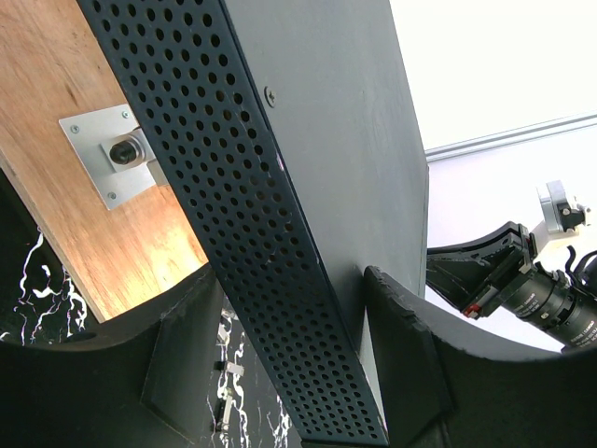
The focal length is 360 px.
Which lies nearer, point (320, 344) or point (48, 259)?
point (320, 344)

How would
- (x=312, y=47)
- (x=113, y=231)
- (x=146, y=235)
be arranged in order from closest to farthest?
(x=312, y=47), (x=113, y=231), (x=146, y=235)

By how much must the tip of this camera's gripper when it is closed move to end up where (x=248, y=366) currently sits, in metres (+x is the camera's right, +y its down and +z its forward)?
(-0.083, 0.210, 0.451)

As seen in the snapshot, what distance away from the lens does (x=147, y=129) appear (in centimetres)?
10.9

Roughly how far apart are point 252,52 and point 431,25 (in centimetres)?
88.3

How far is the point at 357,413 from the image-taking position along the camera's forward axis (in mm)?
103

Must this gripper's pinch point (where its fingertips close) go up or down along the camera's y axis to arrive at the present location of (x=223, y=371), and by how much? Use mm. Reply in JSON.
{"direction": "down", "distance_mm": 18}

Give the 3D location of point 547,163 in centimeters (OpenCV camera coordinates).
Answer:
(59.4, -15.3, 86.5)

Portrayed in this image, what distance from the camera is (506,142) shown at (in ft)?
2.95

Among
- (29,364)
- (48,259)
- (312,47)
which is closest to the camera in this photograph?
(29,364)

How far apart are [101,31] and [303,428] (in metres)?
0.17

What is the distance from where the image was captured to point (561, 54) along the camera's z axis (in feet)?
2.61

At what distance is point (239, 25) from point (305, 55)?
0.155 ft

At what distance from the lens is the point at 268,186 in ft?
0.35

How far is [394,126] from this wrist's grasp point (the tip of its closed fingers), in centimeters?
20.5

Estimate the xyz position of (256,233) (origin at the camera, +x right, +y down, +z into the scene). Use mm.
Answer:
(-14, 2, 116)

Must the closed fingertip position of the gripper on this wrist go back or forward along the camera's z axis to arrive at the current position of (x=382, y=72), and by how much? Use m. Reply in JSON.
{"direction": "forward", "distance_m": 0.151}

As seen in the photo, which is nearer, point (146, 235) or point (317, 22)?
point (317, 22)

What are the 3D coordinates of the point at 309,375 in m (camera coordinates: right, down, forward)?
(0.004, 0.058, 0.142)

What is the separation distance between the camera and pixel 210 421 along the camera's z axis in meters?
0.08

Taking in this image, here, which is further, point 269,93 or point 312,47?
point 312,47

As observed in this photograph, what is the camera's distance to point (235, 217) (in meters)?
0.12

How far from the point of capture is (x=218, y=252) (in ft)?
0.41

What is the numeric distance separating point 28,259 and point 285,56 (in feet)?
1.07

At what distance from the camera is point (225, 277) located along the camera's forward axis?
0.425ft

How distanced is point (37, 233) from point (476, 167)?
933mm

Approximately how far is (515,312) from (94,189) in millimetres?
465
